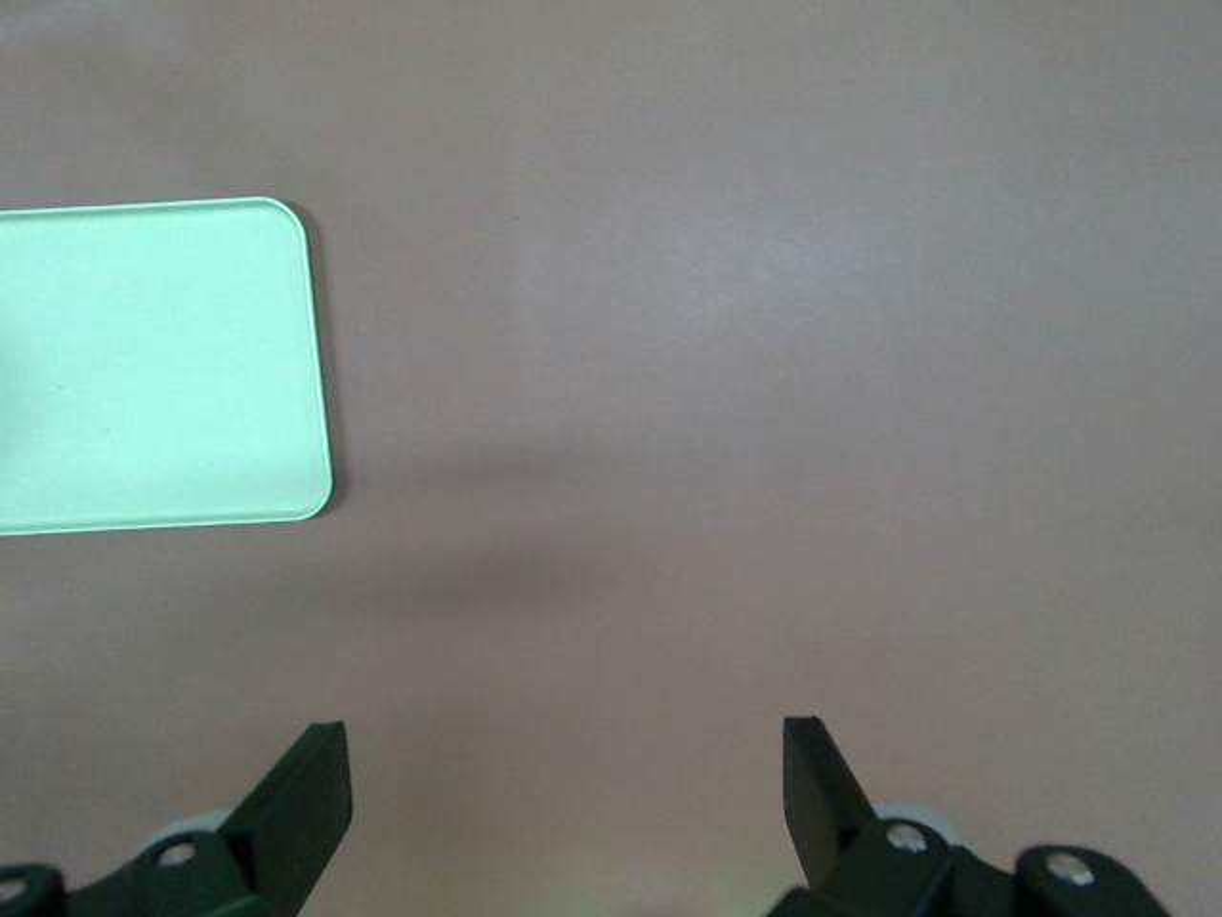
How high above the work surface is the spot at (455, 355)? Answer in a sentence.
Measured up from the work surface, the spot at (455, 355) is at 0.0 cm.

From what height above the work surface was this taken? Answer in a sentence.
The lens's height over the work surface is 61.8 cm.

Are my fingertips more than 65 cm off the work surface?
no

